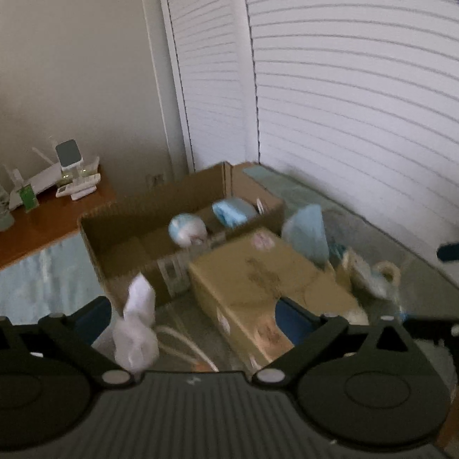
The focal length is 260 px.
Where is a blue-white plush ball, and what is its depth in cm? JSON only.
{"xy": [188, 229], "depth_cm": 31.7}
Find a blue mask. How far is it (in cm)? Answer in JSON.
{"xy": [233, 212], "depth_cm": 33.0}
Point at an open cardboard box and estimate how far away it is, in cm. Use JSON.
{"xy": [112, 219], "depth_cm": 34.4}
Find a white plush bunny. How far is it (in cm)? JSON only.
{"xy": [138, 327], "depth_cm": 22.5}
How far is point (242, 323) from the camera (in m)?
0.188
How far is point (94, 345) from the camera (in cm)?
25.2
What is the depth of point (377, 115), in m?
0.262
